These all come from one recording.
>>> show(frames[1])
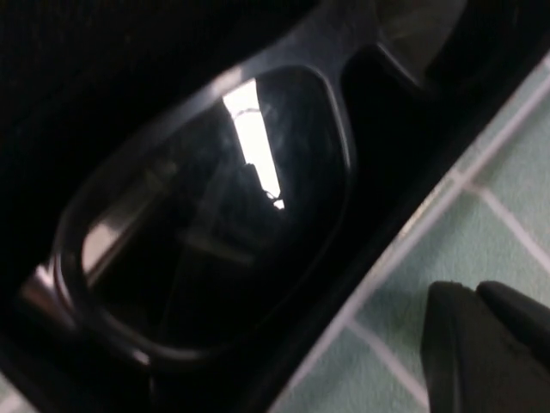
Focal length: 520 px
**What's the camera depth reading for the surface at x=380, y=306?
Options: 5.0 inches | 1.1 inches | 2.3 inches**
5.0 inches

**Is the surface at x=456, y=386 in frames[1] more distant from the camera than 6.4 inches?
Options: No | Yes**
No

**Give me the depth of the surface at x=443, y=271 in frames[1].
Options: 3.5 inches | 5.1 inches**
5.1 inches

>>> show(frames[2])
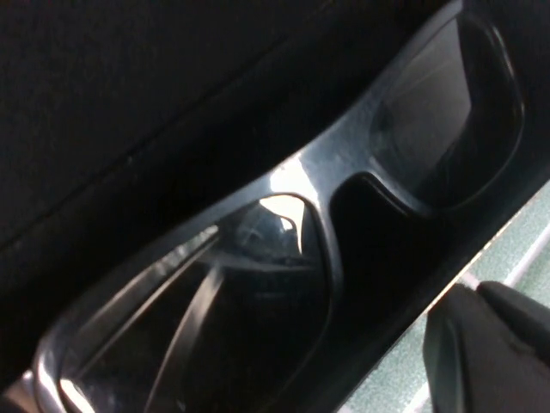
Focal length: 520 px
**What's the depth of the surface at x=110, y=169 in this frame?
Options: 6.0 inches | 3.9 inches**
3.9 inches

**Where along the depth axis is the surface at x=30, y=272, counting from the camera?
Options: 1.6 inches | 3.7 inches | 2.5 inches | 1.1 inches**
3.7 inches

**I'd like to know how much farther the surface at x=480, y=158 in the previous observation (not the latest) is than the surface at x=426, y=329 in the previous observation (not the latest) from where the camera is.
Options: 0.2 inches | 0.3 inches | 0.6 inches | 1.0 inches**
1.0 inches

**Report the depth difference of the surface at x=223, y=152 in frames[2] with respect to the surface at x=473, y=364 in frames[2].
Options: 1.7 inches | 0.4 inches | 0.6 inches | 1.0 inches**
1.0 inches

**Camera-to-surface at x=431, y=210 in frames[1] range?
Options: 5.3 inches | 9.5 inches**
5.3 inches

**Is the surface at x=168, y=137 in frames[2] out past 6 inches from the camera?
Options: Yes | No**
No

